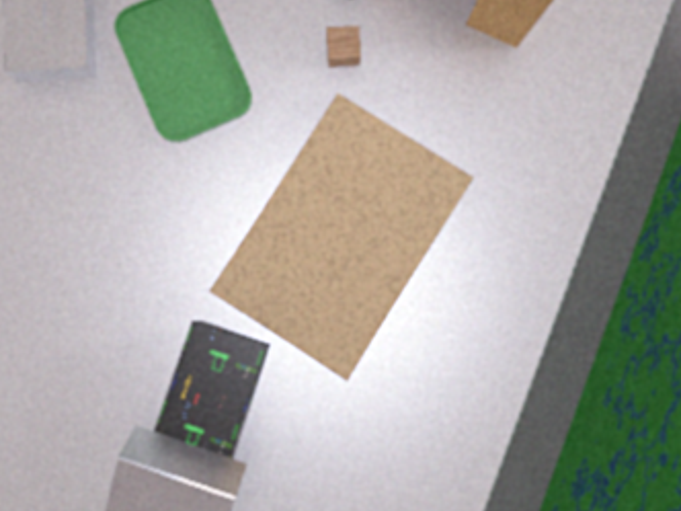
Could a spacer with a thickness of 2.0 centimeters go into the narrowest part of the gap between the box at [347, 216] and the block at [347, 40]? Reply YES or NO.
YES
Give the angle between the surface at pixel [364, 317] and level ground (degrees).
0
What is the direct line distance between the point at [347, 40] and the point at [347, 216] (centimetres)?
16.2
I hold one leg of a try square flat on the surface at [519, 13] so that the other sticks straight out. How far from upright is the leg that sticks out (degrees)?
90
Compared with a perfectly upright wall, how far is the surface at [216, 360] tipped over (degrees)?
90
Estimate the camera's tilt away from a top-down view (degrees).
4
